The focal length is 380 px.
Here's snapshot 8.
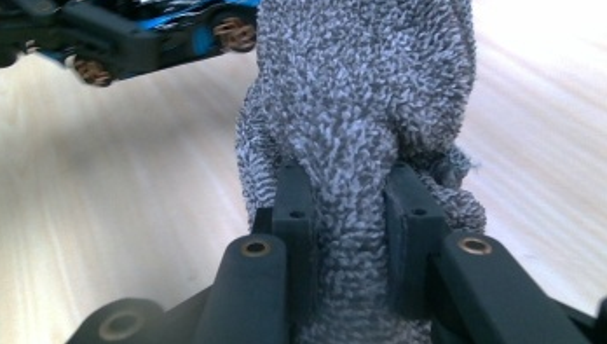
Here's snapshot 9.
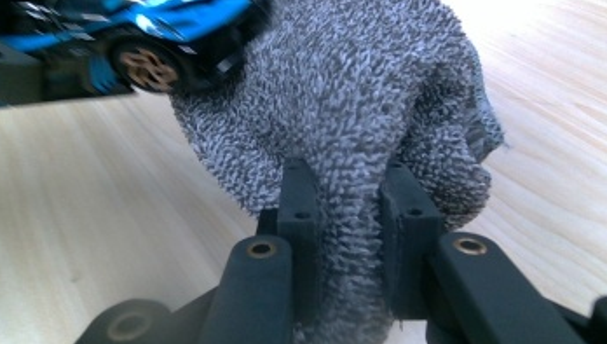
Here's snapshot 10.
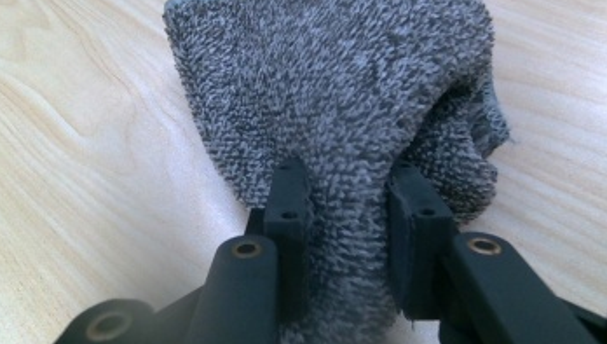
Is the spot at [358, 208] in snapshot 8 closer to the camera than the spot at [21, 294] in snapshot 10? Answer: yes
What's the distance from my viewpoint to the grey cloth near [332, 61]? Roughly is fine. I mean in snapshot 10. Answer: approximately 4 inches
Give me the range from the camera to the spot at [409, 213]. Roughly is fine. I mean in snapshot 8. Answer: approximately 3 inches
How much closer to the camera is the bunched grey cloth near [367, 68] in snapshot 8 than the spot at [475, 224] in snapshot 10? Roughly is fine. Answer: 1 inch
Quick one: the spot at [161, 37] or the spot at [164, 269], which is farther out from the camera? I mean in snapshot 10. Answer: the spot at [161, 37]
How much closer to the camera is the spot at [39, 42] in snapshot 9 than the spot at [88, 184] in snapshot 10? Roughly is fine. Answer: 1 inch
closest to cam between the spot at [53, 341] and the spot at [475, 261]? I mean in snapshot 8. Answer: the spot at [475, 261]
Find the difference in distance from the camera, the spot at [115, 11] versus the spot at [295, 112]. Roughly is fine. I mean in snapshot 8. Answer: approximately 3 inches
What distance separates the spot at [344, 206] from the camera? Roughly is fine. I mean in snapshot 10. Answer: approximately 3 inches
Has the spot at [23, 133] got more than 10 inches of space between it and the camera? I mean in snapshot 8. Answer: yes
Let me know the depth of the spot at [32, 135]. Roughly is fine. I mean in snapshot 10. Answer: approximately 7 inches
